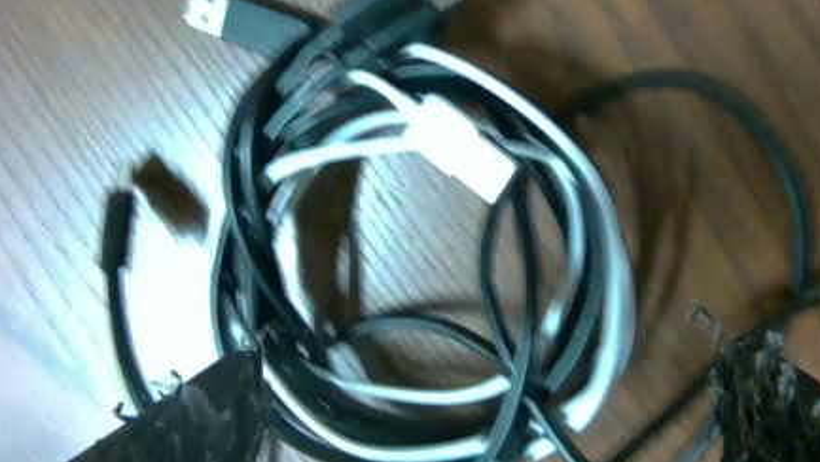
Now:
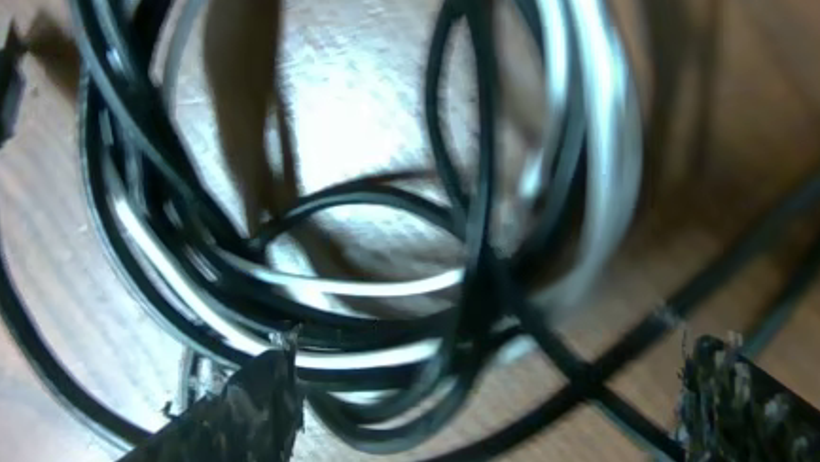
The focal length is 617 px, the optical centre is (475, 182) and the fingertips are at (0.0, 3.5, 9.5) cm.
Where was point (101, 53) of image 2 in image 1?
[237, 211]
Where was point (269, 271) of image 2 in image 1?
[337, 376]
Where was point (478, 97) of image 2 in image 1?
[524, 269]
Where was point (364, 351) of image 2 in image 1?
[417, 445]
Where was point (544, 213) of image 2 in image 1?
[563, 353]
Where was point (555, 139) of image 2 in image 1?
[573, 296]
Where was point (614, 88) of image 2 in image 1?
[621, 269]
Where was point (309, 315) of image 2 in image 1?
[370, 414]
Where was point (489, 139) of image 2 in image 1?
[533, 300]
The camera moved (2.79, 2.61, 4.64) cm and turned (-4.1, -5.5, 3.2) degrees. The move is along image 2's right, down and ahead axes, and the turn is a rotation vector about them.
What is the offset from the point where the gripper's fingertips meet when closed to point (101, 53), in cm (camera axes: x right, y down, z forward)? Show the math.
In image 1: (237, 211)
Lens distortion: small
Corrected for the turn = (237, 211) rotated by (4.1, 5.5, -3.2) degrees = (304, 178)
Shift in x = 304 − 101 = 203 px
Pixels from centre = 304 − 475 = -171 px
Depth = (focal length × move right − pixels from centre × move ahead) ÷ shift = (617 × 2.79 − (-171) × 4.64) ÷ 203 = (1721.43 − (-793.44)) ÷ 203 = 2514.87 ÷ 203 = 12.4 cm
Right of the camera = (x − centre x) × depth ÷ focal length = (101 − 475) × 12.4 ÷ 617 = -7.5 cm
Down from the camera = (y − centre y) × depth ÷ focal length = (53 − 182) × 12.4 ÷ 617 = -2.6 cm
From the fingertips = (right, down, depth) − fingertips = (-7.5, -2.6, 12.4) − (0.0, 3.5, 9.5) = (-7.5, -6.1, 2.9) cm
Would the fingertips close on that exact spot? no
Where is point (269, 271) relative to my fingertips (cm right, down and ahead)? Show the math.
In image 1: (337, 376)
Lens distortion: small
Corrected for the turn = (337, 376) rotated by (4.1, 5.5, -3.2) degrees = (410, 331)
Shift in x = 410 − 269 = 141 px
Pixels from centre = 410 − 475 = -65 px
Depth = (focal length × move right − pixels from centre × move ahead) ÷ shift = (617 × 2.79 − (-65) × 4.64) ÷ 141 = (1721.43 − (-301.6)) ÷ 141 = 2023.03 ÷ 141 = 14.3 cm
Right of the camera = (x − centre x) × depth ÷ focal length = (269 − 475) × 14.3 ÷ 617 = -4.8 cm
Down from the camera = (y − centre y) × depth ÷ focal length = (271 − 182) × 14.3 ÷ 617 = 2.1 cm
From the fingertips = (right, down, depth) − fingertips = (-4.8, 2.1, 14.3) − (0.0, 3.5, 9.5) = (-4.8, -1.4, 4.8) cm
Would the fingertips close on that exact spot? no
